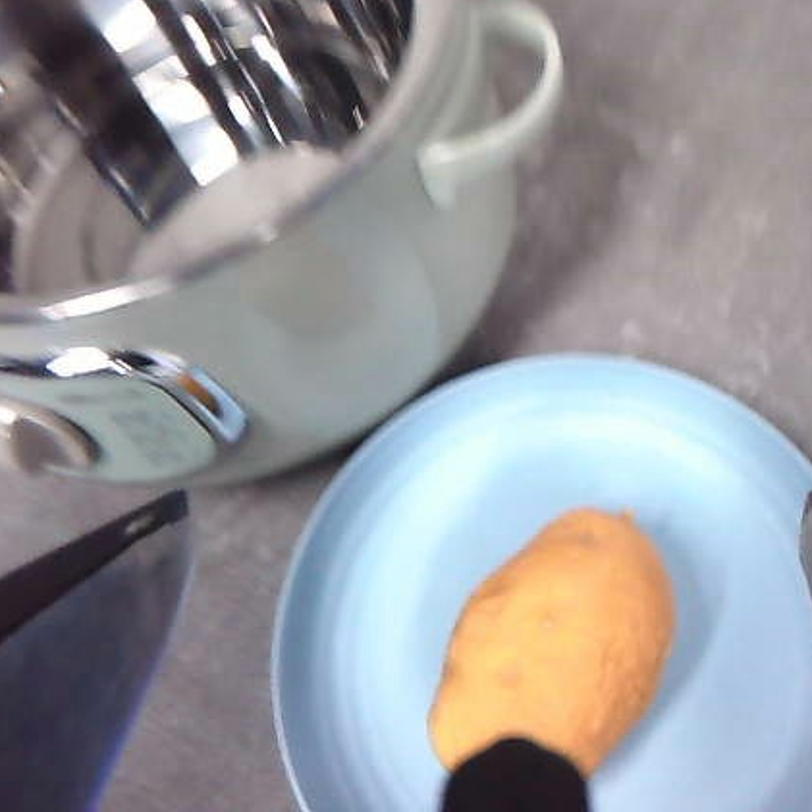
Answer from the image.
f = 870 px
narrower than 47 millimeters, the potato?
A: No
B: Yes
A
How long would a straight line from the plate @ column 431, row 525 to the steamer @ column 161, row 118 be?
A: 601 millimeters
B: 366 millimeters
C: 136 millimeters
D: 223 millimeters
D
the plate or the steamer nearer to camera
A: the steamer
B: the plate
B
